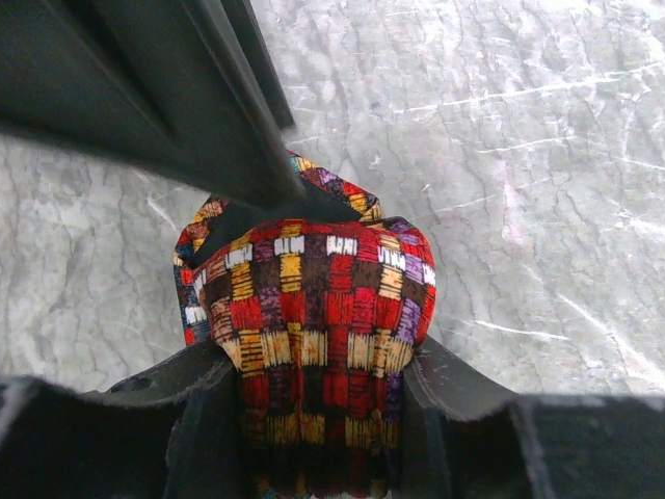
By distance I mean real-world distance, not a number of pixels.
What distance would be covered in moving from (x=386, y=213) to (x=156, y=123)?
8.7 centimetres

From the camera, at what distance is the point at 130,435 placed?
0.048 m

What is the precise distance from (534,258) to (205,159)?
11.6 centimetres

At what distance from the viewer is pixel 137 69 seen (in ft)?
0.318

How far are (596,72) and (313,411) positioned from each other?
0.567 ft

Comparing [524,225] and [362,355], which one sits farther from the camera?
[524,225]

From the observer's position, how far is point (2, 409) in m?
0.034

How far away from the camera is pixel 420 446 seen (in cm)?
6.5

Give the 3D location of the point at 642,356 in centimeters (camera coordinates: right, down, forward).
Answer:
(10.6, 3.6, 14.7)

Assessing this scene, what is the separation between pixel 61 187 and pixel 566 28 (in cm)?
21.3

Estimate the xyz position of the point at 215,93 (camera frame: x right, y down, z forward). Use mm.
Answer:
(-26, -35, 101)

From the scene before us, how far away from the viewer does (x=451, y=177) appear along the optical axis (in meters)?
0.168

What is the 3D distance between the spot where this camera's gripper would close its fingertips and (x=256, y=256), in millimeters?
56

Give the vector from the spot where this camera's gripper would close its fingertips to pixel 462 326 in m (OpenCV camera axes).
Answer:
(0.045, 0.008, 0.004)

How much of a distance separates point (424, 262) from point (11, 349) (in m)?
0.151

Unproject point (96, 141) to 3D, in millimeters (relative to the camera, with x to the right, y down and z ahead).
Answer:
(-54, -25, 105)

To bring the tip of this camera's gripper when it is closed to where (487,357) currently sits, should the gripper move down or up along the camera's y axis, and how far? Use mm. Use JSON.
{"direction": "down", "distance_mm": 18}

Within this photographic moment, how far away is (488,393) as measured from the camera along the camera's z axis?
0.231 ft

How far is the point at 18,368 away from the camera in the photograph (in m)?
0.160

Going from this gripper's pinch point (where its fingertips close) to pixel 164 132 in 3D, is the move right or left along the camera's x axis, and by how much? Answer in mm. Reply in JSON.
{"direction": "left", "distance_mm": 39}

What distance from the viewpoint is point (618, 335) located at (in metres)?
0.149

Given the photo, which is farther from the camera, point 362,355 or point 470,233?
point 470,233

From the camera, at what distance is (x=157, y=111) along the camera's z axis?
0.339 ft

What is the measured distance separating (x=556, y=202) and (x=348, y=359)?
0.113m

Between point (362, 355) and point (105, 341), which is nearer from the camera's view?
point (362, 355)
